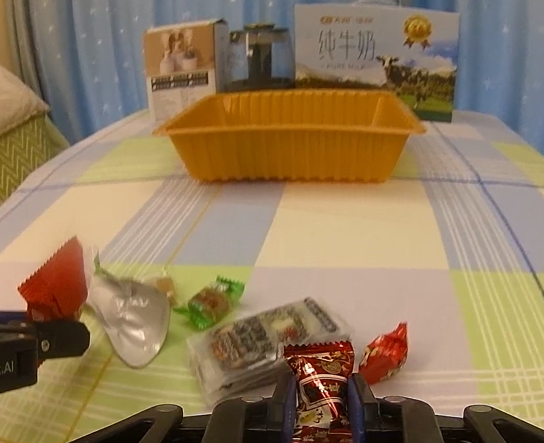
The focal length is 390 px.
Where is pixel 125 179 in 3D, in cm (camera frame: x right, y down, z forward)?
(-18.9, -5.8, 47.9)

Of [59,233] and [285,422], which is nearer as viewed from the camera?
[285,422]

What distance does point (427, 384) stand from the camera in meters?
0.182

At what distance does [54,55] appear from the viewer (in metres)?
1.261

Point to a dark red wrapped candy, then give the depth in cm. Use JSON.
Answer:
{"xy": [322, 387], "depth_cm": 12.9}

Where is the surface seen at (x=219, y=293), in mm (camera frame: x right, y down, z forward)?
(-34, 45, 245)

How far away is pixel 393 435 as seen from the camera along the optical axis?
0.268 ft

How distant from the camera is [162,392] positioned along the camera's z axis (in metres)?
0.194

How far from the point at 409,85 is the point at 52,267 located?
60.7 centimetres

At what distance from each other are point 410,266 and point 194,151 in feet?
0.812

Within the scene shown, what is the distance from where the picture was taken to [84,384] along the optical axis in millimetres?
200

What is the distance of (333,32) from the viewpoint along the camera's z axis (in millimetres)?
596

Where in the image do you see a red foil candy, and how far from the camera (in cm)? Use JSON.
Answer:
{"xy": [385, 351], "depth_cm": 18.3}

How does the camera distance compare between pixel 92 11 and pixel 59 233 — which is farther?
pixel 92 11

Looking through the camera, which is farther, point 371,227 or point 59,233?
point 59,233

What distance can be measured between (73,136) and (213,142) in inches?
51.70

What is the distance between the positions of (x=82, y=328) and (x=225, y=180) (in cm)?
27.5

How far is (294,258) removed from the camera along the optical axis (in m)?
0.297

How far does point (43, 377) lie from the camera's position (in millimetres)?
206
